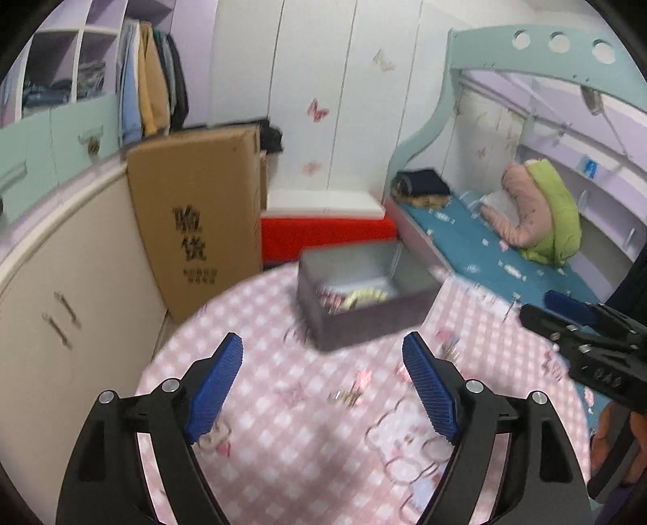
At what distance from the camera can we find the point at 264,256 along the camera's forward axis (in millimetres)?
1337

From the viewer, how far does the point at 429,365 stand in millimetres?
82

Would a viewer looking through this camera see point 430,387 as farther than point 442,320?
No

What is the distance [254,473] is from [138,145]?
3.317 ft

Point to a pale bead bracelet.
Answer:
(364,295)

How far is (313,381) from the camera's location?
0.752ft

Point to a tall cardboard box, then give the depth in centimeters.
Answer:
(198,218), 76.6 centimeters

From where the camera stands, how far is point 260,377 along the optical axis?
22.5cm

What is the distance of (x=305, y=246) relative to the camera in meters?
1.35

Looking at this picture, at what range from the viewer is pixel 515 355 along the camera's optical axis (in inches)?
10.21

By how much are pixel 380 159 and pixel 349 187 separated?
0.915ft

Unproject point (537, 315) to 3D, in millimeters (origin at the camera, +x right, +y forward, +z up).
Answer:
(148, 126, -31)

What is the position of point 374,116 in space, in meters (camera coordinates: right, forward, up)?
(0.297, 1.275, 0.927)

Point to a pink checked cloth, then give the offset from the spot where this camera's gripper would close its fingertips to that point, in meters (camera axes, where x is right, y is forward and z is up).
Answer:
(307, 436), offset (-0.015, 0.053, -0.110)

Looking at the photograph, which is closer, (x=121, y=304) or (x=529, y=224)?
(x=121, y=304)

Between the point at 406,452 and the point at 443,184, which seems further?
the point at 443,184

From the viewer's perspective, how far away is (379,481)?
15.1 centimetres

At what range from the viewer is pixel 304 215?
1.28 meters

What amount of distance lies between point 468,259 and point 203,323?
3.526 ft

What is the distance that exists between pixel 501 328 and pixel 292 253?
1163 millimetres
